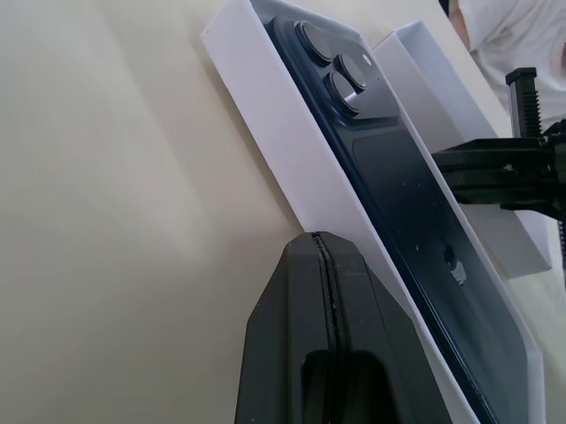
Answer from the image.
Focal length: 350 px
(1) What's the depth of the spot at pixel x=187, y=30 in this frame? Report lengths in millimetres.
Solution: approximately 126mm
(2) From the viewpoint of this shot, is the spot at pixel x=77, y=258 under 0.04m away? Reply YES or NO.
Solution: NO
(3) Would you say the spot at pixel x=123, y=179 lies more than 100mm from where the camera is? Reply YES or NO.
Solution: NO
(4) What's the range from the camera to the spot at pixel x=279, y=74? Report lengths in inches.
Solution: approximately 3.9in
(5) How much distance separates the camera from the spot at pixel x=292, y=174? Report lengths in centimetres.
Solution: approximately 10.2cm
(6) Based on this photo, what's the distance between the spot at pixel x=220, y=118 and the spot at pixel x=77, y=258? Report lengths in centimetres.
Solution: approximately 6.5cm
